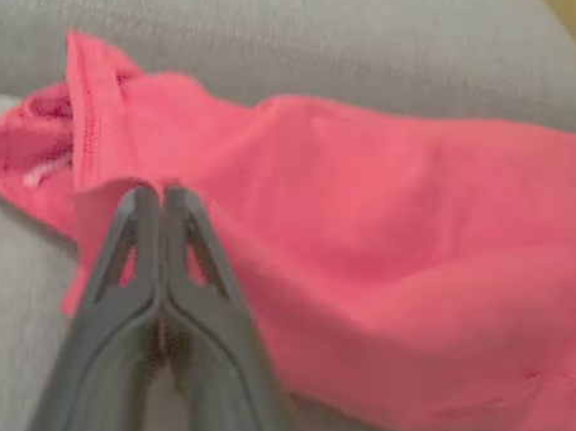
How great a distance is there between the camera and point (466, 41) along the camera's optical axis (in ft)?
1.558

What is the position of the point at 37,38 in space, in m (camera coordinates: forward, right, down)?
(0.335, -0.145, -0.104)

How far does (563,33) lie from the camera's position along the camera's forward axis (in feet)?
1.932

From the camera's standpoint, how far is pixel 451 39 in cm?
46.7

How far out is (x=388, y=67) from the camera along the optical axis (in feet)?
1.433

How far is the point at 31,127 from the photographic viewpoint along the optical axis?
0.192m

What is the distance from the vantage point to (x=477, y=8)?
19.69 inches

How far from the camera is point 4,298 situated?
6.67 inches

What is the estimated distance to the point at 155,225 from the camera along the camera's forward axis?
3.54 inches

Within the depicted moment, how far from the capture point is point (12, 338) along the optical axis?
16.3 cm

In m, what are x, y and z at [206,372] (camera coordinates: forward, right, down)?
(0.074, -0.010, 0.018)
